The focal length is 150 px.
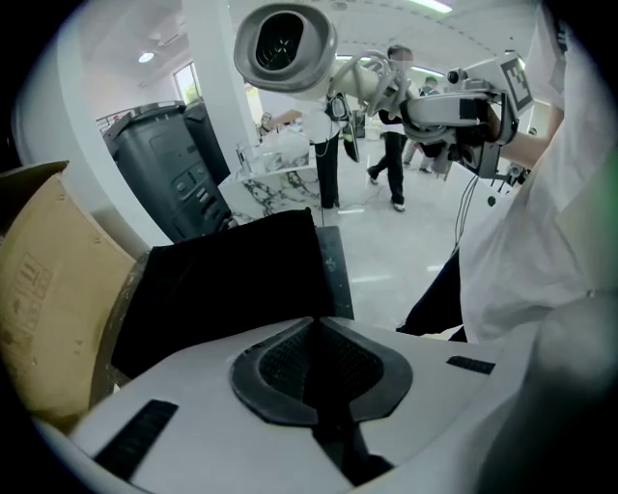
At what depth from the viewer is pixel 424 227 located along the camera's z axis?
1.249 metres

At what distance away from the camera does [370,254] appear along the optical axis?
1.150 metres

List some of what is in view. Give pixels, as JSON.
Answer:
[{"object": "brown cardboard box", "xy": [48, 289]}, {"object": "dark bin", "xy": [168, 174]}, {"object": "black cloth bag", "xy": [222, 289]}]

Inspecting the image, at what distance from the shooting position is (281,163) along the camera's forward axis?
35.75 inches

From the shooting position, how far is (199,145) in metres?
0.835

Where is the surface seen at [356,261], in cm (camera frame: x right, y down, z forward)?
(33.9, 12.9, 111.7)

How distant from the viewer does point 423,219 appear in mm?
1314

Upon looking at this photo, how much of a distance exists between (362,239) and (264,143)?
132.2 cm

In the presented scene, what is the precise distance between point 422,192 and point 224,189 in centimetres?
214.6

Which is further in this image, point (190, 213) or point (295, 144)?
point (295, 144)

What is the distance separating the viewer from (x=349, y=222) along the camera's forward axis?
4.617ft

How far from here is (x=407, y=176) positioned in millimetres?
1879

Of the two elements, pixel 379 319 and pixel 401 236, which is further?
pixel 401 236

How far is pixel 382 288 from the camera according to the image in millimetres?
956

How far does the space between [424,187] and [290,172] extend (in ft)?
6.684

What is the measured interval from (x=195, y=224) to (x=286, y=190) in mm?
623

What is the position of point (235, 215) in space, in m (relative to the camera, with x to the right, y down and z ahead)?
(-0.415, -0.159, 0.709)

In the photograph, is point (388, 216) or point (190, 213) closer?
point (190, 213)
